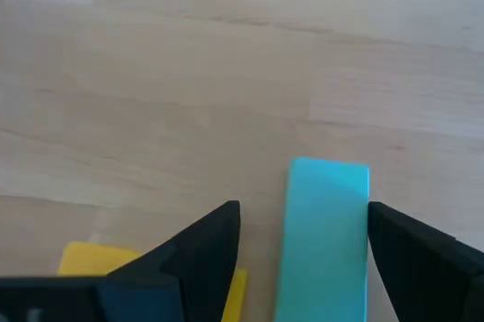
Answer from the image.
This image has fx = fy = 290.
Query: The mint green bar seen at column 322, row 236 would fall on which page of a book spread, right or left, if the image is printed as-is?
Result: Right
Query: Between the claim that the yellow block seen at column 90, row 259 is further left than the mint green bar seen at column 322, row 236 and the claim that the mint green bar seen at column 322, row 236 is further left than the yellow block seen at column 90, row 259, which is correct, the first claim or the second claim?
Result: The first claim
